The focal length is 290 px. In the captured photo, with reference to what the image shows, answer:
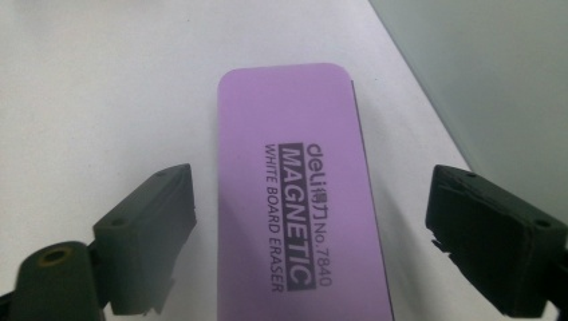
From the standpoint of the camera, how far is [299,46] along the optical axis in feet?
0.49

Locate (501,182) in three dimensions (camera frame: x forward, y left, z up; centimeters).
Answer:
(11.5, -8.7, -0.9)

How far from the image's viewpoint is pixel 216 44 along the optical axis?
149 mm

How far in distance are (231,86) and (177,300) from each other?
0.271 feet

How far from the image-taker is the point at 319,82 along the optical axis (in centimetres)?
10.7

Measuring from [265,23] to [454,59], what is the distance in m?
0.09

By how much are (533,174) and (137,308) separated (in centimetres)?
13.2

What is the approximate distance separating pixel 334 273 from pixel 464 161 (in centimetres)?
8.2

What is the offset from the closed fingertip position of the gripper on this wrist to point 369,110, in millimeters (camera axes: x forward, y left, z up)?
(23, -31, 30)

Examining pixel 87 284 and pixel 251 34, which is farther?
pixel 251 34

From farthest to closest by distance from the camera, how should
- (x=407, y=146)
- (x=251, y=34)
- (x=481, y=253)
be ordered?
1. (x=251, y=34)
2. (x=407, y=146)
3. (x=481, y=253)

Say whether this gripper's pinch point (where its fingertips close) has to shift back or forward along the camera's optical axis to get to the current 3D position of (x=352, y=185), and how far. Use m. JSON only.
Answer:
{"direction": "back", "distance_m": 0.018}

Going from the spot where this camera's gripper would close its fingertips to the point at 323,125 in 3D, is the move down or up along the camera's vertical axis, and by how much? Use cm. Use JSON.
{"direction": "up", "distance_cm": 1.9}

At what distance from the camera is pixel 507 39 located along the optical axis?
105mm

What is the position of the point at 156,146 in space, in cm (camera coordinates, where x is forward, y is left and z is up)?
(13.1, 5.7, 0.6)

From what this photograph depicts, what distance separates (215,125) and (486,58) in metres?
0.12

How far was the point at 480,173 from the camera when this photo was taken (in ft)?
0.40

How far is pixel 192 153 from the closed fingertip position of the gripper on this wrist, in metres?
0.05

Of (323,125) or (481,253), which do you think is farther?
(323,125)

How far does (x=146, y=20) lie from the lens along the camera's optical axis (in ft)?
0.51

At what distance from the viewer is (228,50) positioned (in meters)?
0.15

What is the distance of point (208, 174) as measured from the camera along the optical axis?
126 millimetres

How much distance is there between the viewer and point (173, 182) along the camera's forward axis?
8.1cm

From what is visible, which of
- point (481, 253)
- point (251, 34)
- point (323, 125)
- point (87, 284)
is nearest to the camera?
point (87, 284)

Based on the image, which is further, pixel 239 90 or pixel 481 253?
pixel 239 90

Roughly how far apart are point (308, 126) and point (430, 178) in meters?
0.06

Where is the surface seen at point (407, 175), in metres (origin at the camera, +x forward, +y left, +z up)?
(0.124, -0.053, -0.007)
